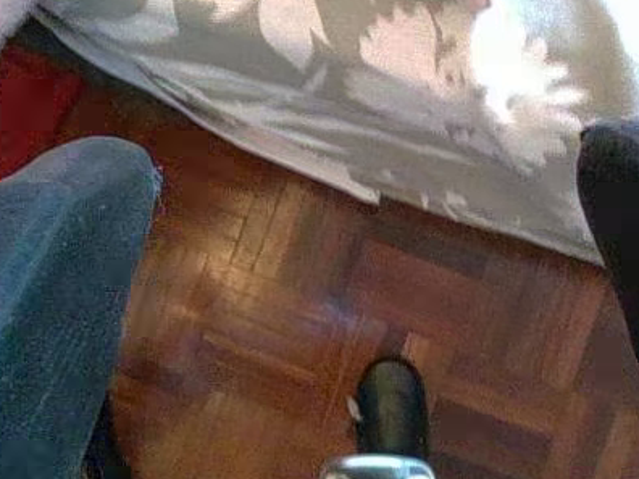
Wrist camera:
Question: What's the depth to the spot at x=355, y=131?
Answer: Relative to the camera, the spot at x=355, y=131 sits at a depth of 38 cm.

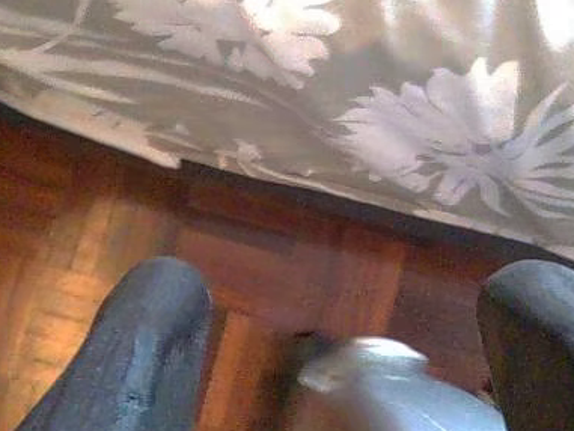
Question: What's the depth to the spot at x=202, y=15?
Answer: Relative to the camera, the spot at x=202, y=15 sits at a depth of 31 cm.

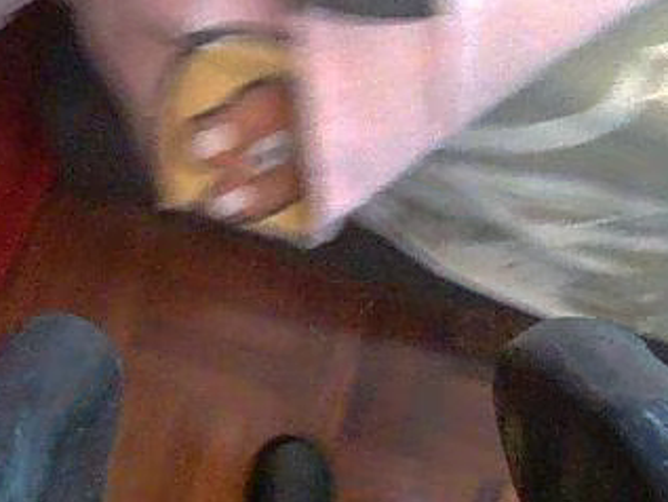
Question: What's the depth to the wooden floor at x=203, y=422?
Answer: Relative to the camera, the wooden floor at x=203, y=422 sits at a depth of 67 cm.

